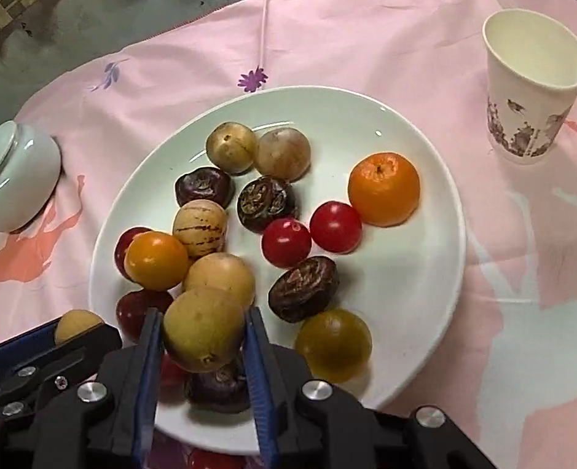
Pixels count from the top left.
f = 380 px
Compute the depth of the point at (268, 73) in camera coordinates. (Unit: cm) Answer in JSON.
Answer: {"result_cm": 33.1}
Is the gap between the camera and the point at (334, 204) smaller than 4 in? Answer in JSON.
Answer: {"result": false}
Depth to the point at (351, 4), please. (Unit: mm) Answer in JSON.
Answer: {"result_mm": 342}
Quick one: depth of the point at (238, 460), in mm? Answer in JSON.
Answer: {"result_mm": 188}
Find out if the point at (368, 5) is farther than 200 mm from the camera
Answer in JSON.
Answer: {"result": true}
